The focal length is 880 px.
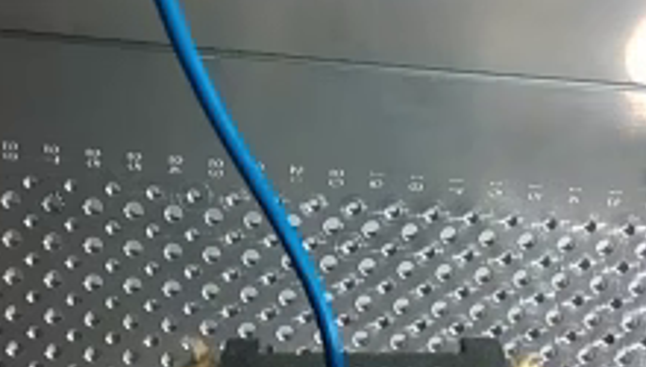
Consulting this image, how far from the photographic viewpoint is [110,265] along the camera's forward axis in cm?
45.5

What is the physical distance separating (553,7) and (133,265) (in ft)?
0.792

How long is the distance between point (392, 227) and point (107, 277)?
0.148 m

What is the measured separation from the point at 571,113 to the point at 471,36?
62 millimetres

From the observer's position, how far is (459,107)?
0.433 metres

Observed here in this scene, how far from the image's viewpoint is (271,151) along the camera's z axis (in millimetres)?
439

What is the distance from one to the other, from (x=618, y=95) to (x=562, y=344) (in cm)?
13.1

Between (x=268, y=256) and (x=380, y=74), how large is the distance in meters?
0.107

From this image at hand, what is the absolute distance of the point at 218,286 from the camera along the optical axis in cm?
45.5

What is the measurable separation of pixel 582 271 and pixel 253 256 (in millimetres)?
169

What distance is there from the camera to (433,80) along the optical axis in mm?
430

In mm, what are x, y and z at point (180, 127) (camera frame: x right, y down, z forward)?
(-69, -27, 438)

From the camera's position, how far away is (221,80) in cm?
43.2

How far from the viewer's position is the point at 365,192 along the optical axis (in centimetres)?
44.3

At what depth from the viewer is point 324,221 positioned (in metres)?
0.446

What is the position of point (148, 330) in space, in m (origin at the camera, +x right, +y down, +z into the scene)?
(-0.092, 0.077, 0.460)

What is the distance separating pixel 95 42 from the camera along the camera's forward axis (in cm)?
43.3

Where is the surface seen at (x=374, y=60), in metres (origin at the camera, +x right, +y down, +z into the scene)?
(0.025, -0.058, 0.429)
